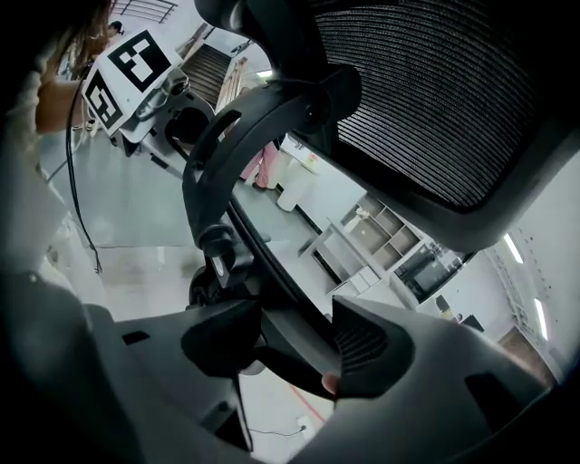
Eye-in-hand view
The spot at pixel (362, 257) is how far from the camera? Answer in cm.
I'd say 132.1 centimetres.
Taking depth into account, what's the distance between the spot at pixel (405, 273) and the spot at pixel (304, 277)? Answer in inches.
Roughly 144.1 inches in a straight line.
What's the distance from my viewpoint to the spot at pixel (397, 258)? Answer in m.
The spot at pixel (397, 258) sits about 1.402 metres away.
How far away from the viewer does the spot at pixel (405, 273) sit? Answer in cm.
329.7 centimetres, roughly.
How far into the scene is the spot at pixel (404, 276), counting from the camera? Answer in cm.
Roughly 331.2 centimetres from the viewpoint.
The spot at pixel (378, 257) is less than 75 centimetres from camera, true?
Nope.
